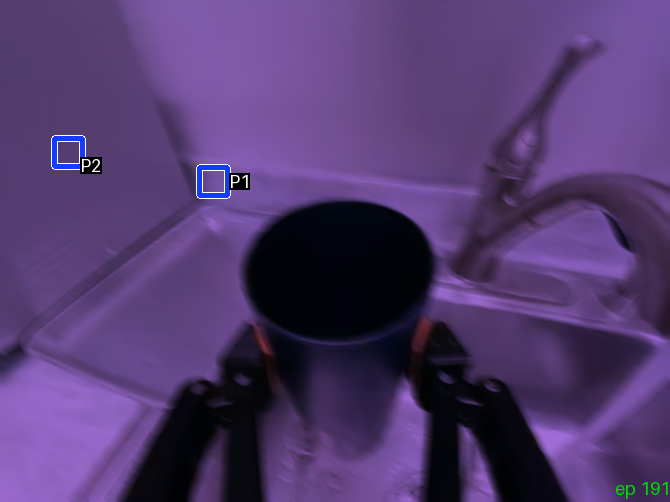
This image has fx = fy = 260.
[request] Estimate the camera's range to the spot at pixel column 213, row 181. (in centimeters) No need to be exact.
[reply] 50 cm.
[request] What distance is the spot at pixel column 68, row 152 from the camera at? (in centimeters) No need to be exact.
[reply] 29 cm.
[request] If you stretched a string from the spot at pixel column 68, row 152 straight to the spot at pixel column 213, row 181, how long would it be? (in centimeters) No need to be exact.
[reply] 22 cm.
